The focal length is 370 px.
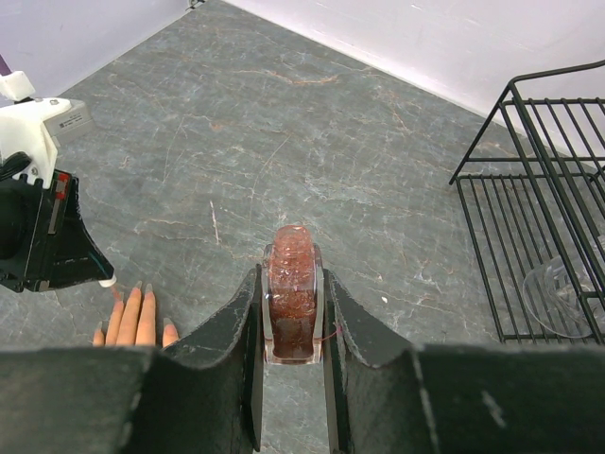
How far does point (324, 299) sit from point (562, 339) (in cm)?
39.9

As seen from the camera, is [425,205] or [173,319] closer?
[173,319]

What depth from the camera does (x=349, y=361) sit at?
0.073 m

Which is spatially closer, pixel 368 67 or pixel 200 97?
pixel 200 97

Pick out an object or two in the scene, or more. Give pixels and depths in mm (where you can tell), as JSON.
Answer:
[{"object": "small dark red bottle", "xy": [294, 288], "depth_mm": 115}, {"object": "clear glass", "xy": [560, 296]}]

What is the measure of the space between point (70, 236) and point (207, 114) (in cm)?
32.2

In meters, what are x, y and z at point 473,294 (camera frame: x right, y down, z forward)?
(0.200, 0.077, 0.426)

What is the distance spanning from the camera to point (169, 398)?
1.67 inches

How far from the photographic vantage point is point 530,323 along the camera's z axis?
1.328 ft

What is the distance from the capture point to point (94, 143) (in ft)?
1.789

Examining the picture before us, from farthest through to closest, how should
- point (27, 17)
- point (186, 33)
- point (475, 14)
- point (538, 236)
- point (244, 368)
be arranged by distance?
point (186, 33)
point (27, 17)
point (475, 14)
point (538, 236)
point (244, 368)

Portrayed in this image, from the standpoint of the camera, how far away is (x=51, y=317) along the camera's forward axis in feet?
1.353

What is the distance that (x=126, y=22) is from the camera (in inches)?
28.02

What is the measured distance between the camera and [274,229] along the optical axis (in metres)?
0.470

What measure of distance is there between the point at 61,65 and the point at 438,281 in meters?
0.722

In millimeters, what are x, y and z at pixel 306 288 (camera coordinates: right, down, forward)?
(2, 19, 116)

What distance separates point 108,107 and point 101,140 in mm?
71

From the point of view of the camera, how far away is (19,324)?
408mm
